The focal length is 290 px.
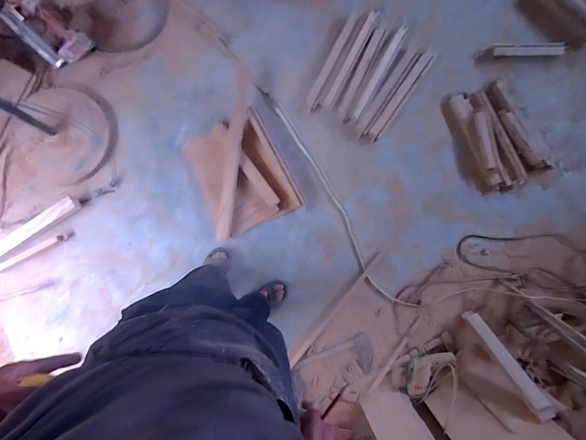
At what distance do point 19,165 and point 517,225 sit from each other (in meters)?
2.340

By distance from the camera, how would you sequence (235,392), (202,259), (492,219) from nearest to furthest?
(235,392) → (202,259) → (492,219)

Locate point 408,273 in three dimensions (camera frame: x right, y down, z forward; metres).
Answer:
(0.529, 0.247, 1.346)

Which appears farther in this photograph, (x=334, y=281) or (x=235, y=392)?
(x=334, y=281)

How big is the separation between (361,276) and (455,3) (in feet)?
4.311

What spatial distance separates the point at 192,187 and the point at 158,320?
971 millimetres

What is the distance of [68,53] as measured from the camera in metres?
1.313

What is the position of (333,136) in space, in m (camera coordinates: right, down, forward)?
(0.184, -0.384, 1.354)

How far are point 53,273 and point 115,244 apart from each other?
11.22 inches

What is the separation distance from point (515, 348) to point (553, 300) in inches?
11.43

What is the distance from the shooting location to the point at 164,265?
130.4 centimetres

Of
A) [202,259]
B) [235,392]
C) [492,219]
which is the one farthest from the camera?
[492,219]

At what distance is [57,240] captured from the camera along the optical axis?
131.3 centimetres

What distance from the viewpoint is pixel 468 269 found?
4.438 ft

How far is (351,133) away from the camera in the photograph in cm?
134.8

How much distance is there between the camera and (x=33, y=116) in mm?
1249

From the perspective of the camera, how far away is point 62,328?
1.307m

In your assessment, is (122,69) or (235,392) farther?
(122,69)

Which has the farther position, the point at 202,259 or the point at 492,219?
the point at 492,219

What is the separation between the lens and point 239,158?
1.302 m

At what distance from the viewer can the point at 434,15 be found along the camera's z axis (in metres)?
1.348

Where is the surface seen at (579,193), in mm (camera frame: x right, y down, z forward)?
(1328, -123, 1361)

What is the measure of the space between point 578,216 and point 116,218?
2.129 meters
